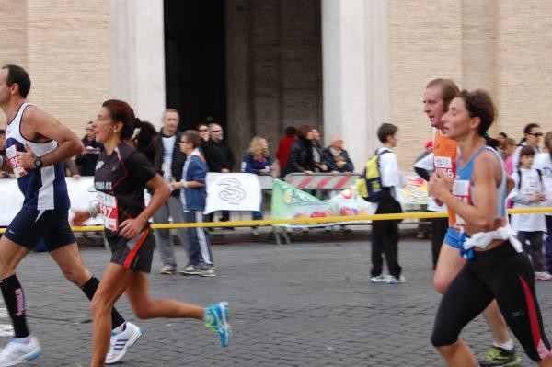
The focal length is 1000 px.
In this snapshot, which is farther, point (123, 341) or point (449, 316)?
point (123, 341)

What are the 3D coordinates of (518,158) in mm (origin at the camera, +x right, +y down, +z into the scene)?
(2866, -294, 11797)

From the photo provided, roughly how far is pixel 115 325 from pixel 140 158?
1.28m

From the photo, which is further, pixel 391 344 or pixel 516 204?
pixel 516 204

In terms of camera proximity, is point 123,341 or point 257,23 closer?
point 123,341

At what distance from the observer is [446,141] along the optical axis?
24.2 feet

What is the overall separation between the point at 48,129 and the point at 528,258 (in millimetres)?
3465

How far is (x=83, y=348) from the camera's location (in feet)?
24.5

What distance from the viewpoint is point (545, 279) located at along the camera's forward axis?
37.8ft

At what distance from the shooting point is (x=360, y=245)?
1584 centimetres

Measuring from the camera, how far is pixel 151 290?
35.3ft

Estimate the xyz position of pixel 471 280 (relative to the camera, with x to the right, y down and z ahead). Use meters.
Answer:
(1.08, 0.53, 5.52)

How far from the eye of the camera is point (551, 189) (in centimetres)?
1171

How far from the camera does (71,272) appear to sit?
23.4ft

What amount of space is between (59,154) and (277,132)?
804 inches

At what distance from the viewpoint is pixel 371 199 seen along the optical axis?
1127 centimetres

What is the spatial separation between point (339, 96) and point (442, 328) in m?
16.8

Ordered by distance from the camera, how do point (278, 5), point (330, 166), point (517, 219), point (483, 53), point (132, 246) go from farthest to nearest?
point (278, 5)
point (483, 53)
point (330, 166)
point (517, 219)
point (132, 246)

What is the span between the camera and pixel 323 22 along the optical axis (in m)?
22.3

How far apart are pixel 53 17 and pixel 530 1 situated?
10.7 metres

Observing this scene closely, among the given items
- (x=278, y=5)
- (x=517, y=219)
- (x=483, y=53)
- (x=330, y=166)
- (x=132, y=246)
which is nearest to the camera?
(x=132, y=246)

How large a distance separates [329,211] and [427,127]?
6.27m

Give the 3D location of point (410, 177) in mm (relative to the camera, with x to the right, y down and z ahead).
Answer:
(2446, -100, 18109)
